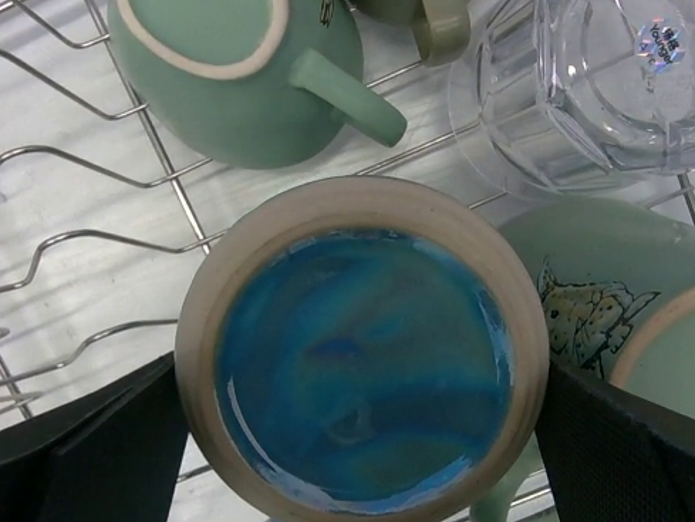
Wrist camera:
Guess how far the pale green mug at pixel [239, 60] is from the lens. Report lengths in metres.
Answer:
The pale green mug at pixel [239, 60] has a depth from the camera of 0.164 metres.
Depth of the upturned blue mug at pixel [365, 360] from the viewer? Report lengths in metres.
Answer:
The upturned blue mug at pixel [365, 360] sits 0.121 metres from the camera.
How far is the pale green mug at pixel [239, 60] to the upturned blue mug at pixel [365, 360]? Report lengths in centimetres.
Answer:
Measured in 3D, the distance from the pale green mug at pixel [239, 60] to the upturned blue mug at pixel [365, 360] is 9.7 centimetres.
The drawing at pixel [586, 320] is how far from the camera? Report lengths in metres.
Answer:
The depth of the drawing at pixel [586, 320] is 0.145 metres.
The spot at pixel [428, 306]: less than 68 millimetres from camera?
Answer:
no
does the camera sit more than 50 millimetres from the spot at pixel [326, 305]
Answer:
yes
